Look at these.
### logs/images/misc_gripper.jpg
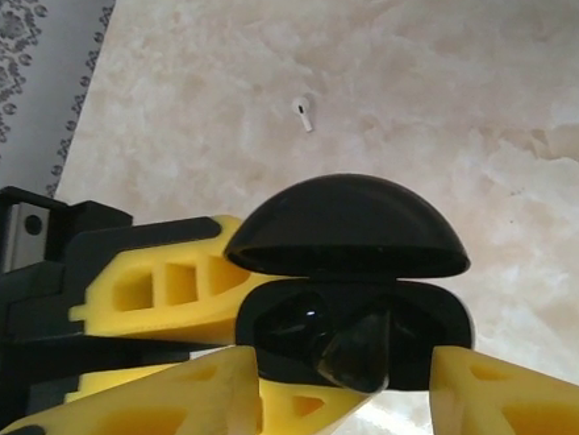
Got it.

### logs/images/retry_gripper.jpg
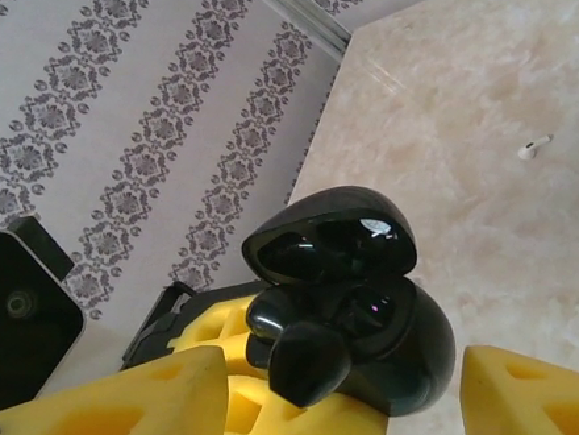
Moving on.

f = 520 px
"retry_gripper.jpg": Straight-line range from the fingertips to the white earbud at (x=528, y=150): 44.6 cm.
